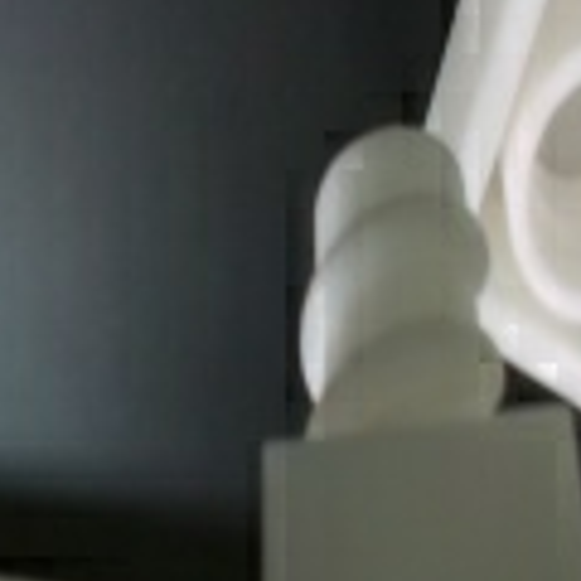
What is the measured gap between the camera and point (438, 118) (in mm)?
162

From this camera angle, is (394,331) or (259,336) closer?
(394,331)

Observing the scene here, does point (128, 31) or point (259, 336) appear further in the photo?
point (259, 336)

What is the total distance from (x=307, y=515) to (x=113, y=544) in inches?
5.95

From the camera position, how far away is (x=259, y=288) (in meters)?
0.186

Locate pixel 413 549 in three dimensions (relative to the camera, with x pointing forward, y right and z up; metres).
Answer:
(0.072, 0.012, -0.014)

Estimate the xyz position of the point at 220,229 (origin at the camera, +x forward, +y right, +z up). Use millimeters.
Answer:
(183, -16, 8)

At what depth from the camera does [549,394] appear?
0.186 meters

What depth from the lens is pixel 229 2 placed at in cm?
16.5

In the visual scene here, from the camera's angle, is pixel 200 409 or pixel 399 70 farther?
pixel 200 409

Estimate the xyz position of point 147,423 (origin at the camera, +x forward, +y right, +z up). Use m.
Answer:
(0.202, -0.036, -0.019)

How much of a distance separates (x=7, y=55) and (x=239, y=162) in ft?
0.169

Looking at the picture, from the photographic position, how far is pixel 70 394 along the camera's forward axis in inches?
7.94

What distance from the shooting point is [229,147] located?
0.176 m

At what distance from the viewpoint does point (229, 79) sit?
0.561ft

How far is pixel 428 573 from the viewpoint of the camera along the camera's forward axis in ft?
0.234

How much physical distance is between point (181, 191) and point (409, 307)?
0.351 feet

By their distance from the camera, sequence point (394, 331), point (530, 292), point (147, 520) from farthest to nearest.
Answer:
point (147, 520)
point (530, 292)
point (394, 331)

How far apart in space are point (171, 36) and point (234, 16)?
1.4cm

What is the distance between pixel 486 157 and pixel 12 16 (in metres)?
0.104

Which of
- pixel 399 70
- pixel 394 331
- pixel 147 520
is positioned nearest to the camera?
pixel 394 331

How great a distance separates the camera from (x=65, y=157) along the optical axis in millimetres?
181

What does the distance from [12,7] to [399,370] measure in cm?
12.3
